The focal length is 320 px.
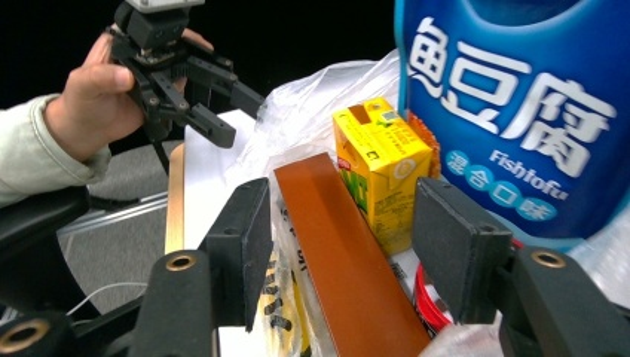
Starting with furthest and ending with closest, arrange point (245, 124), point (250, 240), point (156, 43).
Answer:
point (245, 124)
point (156, 43)
point (250, 240)

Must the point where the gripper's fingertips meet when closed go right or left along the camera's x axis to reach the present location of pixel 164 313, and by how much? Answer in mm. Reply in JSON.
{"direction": "left", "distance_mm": 33}

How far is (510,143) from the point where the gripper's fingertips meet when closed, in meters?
0.10

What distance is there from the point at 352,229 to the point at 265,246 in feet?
0.45

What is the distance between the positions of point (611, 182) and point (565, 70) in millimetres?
50

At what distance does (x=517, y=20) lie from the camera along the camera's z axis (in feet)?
0.46

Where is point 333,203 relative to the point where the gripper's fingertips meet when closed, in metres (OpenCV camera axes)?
(0.005, 0.009, 0.122)

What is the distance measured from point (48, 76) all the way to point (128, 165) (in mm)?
644

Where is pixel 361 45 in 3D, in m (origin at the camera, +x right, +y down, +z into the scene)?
(0.170, -0.473, 1.136)

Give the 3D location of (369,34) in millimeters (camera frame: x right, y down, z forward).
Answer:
(193, -503, 1120)

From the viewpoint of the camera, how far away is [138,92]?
0.27 m

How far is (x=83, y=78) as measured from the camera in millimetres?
268

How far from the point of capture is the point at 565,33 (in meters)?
0.13

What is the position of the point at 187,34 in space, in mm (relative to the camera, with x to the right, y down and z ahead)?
(-127, -146, 323)

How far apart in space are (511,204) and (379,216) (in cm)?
7.7

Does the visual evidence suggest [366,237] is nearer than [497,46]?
No

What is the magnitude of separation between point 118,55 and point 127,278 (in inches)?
40.37

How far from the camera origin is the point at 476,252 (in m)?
0.07

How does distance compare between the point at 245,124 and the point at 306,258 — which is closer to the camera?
the point at 306,258

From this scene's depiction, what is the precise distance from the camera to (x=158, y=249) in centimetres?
114.4

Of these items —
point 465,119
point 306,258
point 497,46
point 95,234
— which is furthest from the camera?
point 95,234

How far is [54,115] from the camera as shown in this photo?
30.1cm

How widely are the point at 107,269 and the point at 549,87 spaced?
132.2 centimetres

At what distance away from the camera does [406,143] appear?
193 mm

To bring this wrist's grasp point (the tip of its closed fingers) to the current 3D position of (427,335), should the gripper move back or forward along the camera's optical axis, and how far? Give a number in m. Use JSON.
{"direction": "forward", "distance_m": 0.053}

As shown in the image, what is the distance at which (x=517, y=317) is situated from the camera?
2.59 inches
